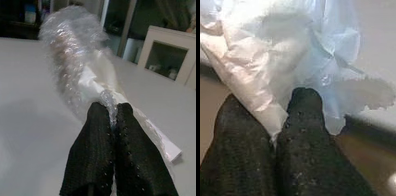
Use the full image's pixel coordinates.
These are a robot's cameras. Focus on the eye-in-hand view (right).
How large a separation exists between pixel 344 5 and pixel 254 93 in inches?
1.51

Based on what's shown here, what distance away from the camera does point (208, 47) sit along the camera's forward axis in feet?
0.283

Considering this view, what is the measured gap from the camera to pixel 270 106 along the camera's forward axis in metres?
0.082

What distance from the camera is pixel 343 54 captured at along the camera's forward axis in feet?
0.340

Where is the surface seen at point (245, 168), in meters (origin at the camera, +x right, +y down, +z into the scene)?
(-0.009, 0.012, 0.066)

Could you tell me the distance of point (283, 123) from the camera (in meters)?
0.082

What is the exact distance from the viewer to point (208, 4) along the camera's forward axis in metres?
0.083

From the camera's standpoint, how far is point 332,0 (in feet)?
0.321

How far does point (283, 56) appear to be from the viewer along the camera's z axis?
85 millimetres

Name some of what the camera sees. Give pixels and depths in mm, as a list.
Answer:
- crumpled white tissue [250,16]: 82 mm

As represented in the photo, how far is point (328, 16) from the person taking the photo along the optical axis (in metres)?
0.096

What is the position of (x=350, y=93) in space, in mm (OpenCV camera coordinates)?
(14, -1, 112)
